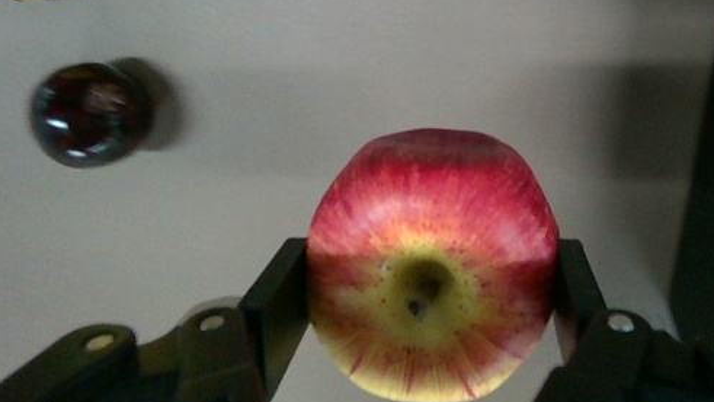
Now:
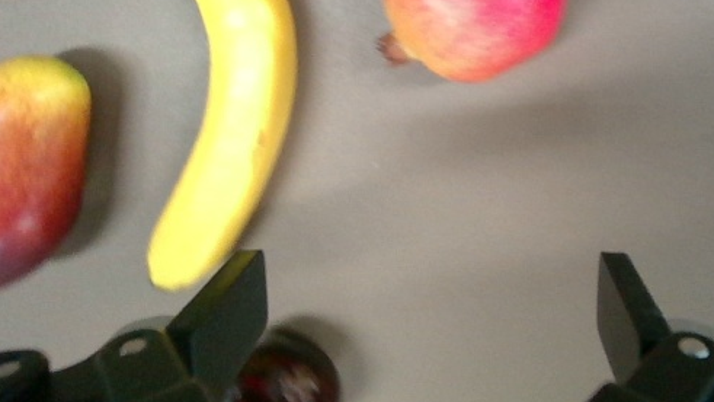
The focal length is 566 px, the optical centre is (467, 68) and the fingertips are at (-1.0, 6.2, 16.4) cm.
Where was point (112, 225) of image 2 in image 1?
out of view
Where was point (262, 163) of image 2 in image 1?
out of view
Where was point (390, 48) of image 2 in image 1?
out of view
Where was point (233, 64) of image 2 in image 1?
out of view
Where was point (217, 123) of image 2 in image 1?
out of view
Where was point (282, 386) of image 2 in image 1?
[91, 94]
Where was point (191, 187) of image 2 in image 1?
out of view
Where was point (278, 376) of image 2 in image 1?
[89, 85]
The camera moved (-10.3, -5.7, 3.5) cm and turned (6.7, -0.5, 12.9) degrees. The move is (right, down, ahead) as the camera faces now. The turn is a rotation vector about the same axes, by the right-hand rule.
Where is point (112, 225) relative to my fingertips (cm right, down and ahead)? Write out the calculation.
Match in image 1: out of view, so can't triangulate
Depth by eye ~ 30.7 cm
Right of the camera ~ -19.5 cm
Down from the camera ~ 8.6 cm
Offset = (right, down, depth) - fingertips = (-19.5, 8.6, 30.7) - (-1.0, 6.2, 16.4) = (-18.5, 2.4, 14.3) cm
Is that point where the fingertips would close? no
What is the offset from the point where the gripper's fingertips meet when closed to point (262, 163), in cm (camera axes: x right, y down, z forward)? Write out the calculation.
Match in image 1: out of view, so can't triangulate
Depth by eye ~ 27.1 cm
Right of the camera = (x - centre x) * depth / focal length = (262 - 467) * 27.1 / 566 = -9.8 cm
Down from the camera = (y - centre y) * depth / focal length = (163 - 68) * 27.1 / 566 = 4.5 cm
Offset = (right, down, depth) - fingertips = (-9.8, 4.5, 27.1) - (-1.0, 6.2, 16.4) = (-8.8, -1.7, 10.7) cm
Is that point where the fingertips would close? no
